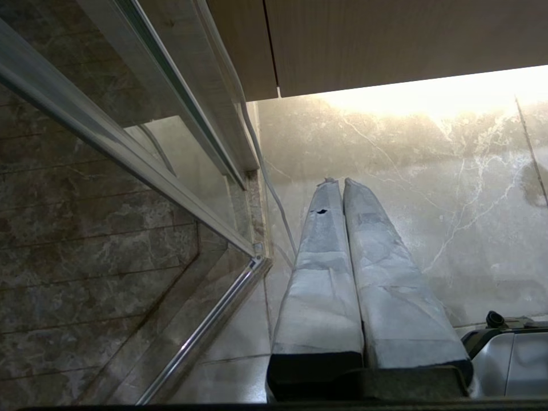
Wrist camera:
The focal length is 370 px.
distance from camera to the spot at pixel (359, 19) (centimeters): 43
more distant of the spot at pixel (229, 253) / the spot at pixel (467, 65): spot at pixel (229, 253)
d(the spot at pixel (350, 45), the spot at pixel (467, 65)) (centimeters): 20
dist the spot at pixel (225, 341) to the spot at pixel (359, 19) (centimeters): 55
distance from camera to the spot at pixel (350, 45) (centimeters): 47
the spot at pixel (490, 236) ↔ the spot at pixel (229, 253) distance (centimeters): 50
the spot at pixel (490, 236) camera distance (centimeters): 69
